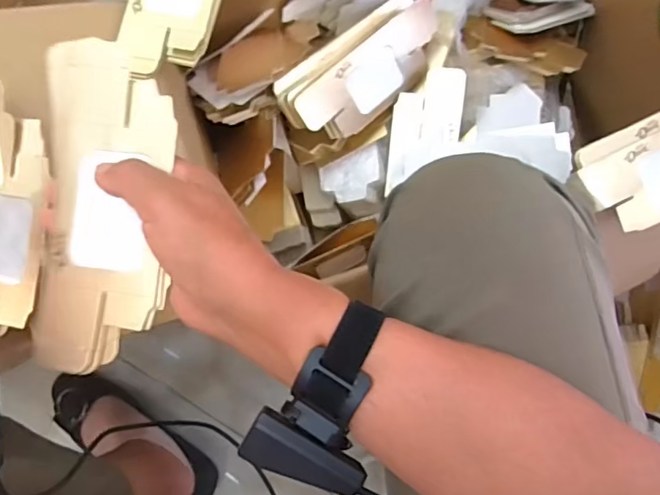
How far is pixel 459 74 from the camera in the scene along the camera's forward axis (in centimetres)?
63.2

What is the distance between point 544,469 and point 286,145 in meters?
0.511

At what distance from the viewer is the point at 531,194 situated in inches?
12.23

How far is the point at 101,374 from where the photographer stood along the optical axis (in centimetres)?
73.1

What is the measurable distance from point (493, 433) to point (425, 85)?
49.2cm

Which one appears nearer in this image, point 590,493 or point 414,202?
point 590,493

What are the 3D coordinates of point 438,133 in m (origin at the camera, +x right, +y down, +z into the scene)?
(0.130, -0.135, 0.643)

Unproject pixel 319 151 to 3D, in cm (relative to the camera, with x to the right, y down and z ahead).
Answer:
(-1.1, -11.7, 67.3)

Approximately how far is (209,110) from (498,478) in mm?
534

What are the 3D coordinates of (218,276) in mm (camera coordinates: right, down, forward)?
(-57, 15, 279)

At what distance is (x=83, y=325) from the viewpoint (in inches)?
13.04

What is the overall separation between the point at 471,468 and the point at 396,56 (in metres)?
0.500

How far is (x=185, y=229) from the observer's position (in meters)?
0.285

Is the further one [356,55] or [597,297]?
[356,55]

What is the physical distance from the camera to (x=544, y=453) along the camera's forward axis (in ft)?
0.812

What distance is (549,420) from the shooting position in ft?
0.839

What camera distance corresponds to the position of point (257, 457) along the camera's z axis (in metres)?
0.296

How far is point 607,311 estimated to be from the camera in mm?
315

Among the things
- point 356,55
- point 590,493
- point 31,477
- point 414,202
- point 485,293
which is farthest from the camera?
point 356,55

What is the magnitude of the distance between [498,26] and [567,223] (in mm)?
431

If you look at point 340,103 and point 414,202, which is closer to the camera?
point 414,202

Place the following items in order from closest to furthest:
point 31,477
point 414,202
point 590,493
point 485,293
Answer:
1. point 590,493
2. point 485,293
3. point 414,202
4. point 31,477
